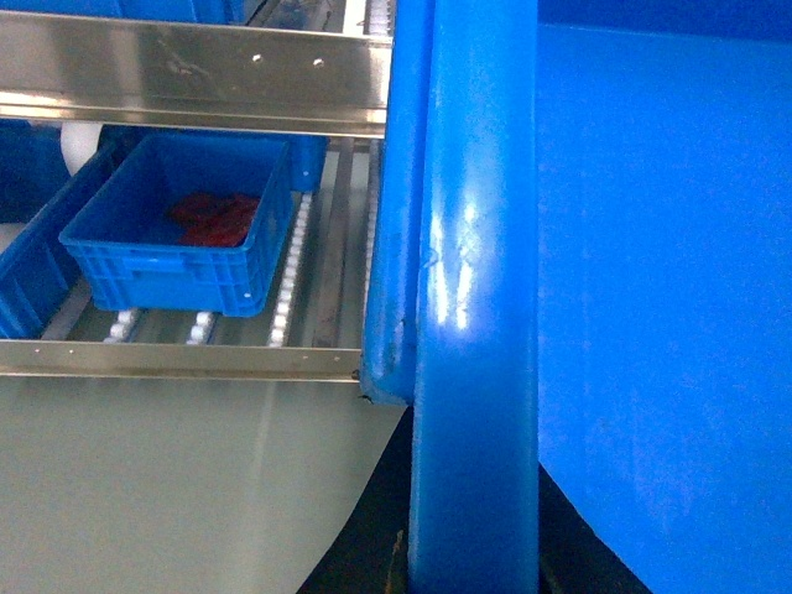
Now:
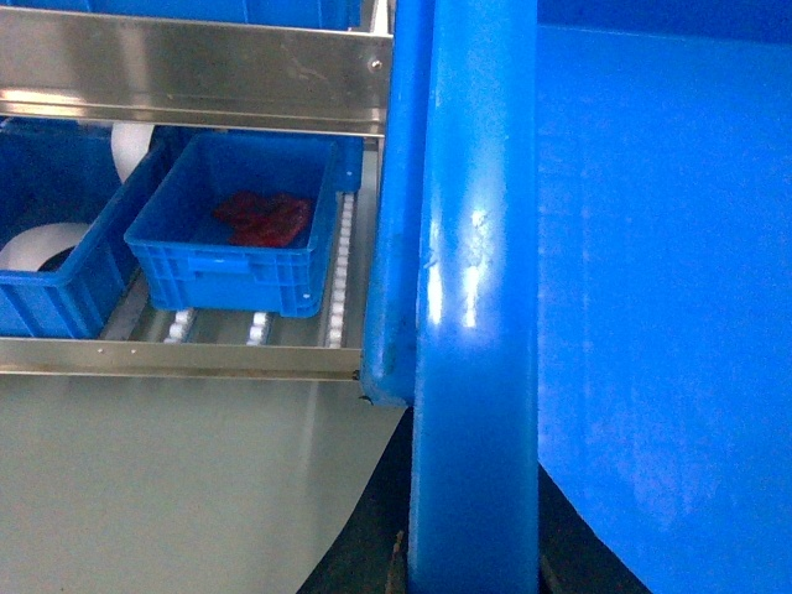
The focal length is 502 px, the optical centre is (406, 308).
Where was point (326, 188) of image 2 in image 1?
[274, 188]
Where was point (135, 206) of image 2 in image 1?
[79, 206]
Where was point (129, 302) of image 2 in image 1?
[70, 302]
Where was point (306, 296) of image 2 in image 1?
[247, 295]
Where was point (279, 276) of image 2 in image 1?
[217, 275]
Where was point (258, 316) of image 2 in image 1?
[201, 315]
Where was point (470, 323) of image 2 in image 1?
moved
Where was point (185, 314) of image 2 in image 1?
[127, 314]
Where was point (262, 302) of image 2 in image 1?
[205, 301]
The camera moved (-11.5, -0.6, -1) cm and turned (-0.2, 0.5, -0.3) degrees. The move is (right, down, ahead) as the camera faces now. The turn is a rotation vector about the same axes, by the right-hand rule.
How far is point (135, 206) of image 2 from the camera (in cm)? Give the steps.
Match in image 1: (79, 206)
Lens distortion: small
Corrected for the turn = (79, 206) rotated by (0.2, -0.5, 0.3) degrees = (73, 202)
Parallax in x = 73 - 135 = -62 px
Pixels from centre = 73 - 406 = -333 px
Depth = (focal length × move right - pixels from centre × move ahead) / parallax = (502 × (-11.5) - (-333) × (-1)) / (-62) = (-5773 - 333) / (-62) = -6106 / (-62) = 98.5 cm
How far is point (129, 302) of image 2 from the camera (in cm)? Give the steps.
Match in image 1: (70, 302)
Lens distortion: small
Corrected for the turn = (70, 302) rotated by (0.2, -0.5, 0.3) degrees = (64, 298)
Parallax in x = 64 - 129 = -65 px
Pixels from centre = 64 - 406 = -342 px
Depth = (focal length × move right - pixels from centre × move ahead) / parallax = (502 × (-11.5) - (-342) × (-1)) / (-65) = (-5773 - 342) / (-65) = -6115 / (-65) = 94.1 cm
